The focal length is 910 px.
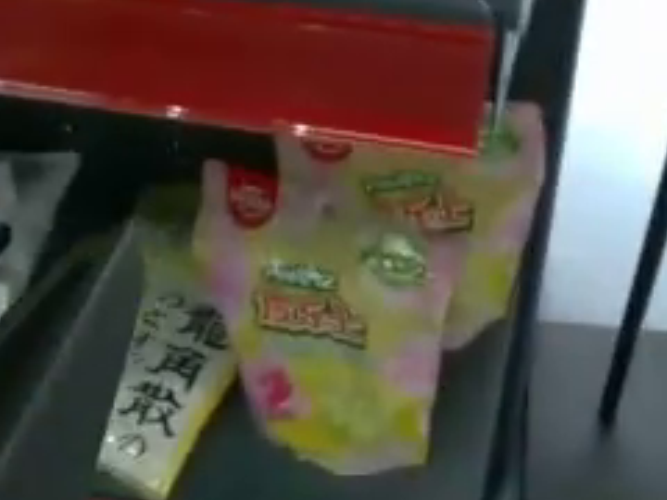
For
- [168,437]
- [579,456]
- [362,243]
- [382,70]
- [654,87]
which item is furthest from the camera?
[654,87]

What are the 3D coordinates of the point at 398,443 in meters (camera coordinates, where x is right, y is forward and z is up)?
(0.045, 0.607, -0.130)

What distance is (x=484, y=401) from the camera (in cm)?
66.0

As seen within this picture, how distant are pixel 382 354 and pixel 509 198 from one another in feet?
0.458

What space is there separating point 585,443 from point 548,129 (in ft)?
1.926

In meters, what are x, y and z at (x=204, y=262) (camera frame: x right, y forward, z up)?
(-0.079, 0.590, -0.009)

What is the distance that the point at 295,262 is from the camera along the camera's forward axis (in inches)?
21.86

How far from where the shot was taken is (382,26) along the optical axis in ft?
0.897

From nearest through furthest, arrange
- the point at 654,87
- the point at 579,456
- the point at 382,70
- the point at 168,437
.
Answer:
the point at 382,70 → the point at 168,437 → the point at 579,456 → the point at 654,87

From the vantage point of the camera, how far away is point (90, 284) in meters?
0.112

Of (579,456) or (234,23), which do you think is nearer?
(234,23)

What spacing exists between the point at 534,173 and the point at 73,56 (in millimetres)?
358

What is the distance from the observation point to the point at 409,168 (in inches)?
23.13

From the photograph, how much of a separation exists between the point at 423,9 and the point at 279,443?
16.94 inches

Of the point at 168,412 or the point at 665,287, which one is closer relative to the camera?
the point at 168,412

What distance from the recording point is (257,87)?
0.291 meters

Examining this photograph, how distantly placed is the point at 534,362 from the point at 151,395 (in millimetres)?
666

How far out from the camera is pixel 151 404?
2.162 feet

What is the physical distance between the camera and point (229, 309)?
0.593m

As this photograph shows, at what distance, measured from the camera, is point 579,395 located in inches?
45.89

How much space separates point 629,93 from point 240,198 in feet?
3.943

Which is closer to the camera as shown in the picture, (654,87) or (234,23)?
(234,23)

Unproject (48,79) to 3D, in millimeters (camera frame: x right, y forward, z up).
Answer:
(-90, 309, 54)
